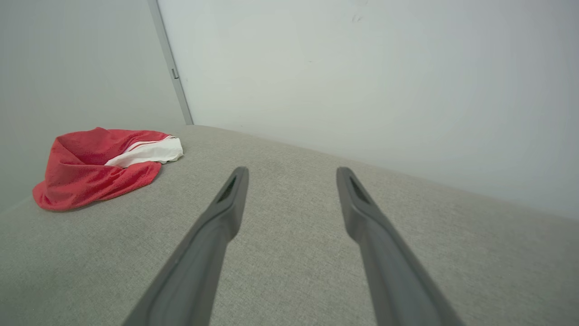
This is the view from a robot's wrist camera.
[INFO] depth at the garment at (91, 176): 34.5cm.
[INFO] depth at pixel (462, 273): 22.9cm.
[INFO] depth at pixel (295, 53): 55.9cm.
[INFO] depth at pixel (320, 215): 30.7cm.
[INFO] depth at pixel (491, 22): 35.2cm.
